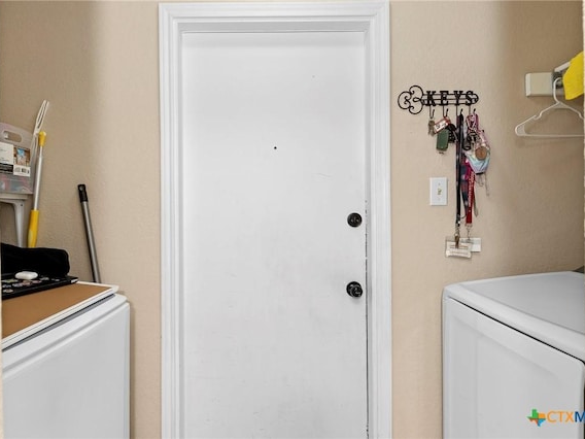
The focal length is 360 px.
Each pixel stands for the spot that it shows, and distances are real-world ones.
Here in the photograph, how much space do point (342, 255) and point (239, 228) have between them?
1.47ft

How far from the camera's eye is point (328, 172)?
4.96 feet

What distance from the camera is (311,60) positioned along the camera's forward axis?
59.3 inches

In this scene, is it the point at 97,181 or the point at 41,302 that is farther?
the point at 97,181

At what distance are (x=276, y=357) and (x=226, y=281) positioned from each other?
380 mm

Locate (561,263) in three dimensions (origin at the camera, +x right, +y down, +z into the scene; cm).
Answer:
(107, 17, 145)

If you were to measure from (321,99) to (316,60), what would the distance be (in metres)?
0.16

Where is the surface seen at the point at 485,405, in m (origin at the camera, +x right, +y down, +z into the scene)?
(0.58, 0.56, 1.10)

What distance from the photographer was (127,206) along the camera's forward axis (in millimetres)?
1420

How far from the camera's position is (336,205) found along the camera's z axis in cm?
152

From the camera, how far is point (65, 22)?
4.64 ft

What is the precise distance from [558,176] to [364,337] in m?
1.01

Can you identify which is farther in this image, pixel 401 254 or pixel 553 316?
pixel 401 254

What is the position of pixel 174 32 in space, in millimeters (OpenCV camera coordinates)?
(-465, -737, 1412)

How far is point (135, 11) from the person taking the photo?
140 cm

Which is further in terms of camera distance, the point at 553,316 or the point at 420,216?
the point at 420,216

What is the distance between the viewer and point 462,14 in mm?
1410

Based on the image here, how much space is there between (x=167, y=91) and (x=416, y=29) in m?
1.00

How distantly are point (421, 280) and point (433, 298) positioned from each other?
0.08 metres

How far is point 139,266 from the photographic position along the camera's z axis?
4.67 ft

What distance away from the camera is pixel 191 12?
4.58 feet
